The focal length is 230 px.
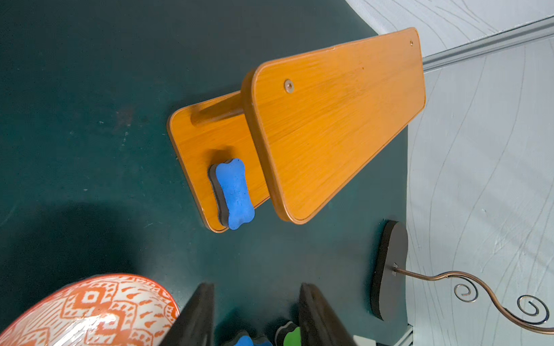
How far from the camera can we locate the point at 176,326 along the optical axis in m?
0.070

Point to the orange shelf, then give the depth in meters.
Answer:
(333, 121), 0.166 meters

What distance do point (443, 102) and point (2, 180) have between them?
0.839m

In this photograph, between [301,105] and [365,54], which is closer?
[301,105]

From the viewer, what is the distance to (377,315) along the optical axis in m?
0.528

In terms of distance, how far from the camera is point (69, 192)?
0.168 meters

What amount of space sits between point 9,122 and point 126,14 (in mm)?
125

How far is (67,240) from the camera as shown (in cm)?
16.8

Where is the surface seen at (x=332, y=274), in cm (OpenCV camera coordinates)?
(9.9, 17.2, 42.4)

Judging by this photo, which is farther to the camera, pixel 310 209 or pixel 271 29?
pixel 271 29

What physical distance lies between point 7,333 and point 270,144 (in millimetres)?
171

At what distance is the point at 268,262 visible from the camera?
0.315 m

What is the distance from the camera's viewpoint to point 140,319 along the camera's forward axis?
0.189m

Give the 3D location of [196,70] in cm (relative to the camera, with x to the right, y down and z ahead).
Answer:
(-8.9, -10.6, 24.1)

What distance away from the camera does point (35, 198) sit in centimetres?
15.5

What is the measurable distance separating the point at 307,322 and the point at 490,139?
720 mm

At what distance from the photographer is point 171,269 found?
0.733 feet

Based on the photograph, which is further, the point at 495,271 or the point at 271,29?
the point at 495,271
